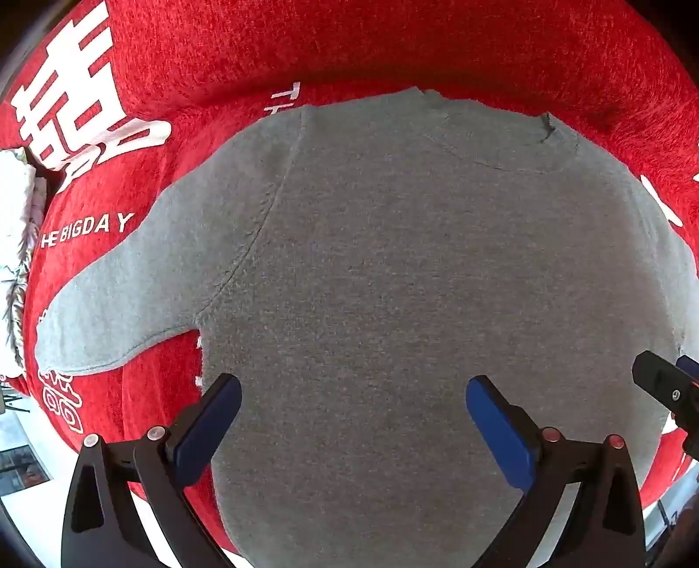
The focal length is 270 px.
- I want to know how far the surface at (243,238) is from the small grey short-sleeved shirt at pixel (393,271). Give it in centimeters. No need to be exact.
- Just about 10 centimeters.
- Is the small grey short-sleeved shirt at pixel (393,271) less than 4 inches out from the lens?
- No
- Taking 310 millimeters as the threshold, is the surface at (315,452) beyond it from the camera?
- No
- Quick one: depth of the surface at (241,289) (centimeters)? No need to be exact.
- Around 17 centimeters.
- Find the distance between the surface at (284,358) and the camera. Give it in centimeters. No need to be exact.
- The depth is 16 centimeters.
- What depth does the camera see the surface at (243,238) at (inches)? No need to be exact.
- Depth: 7 inches.
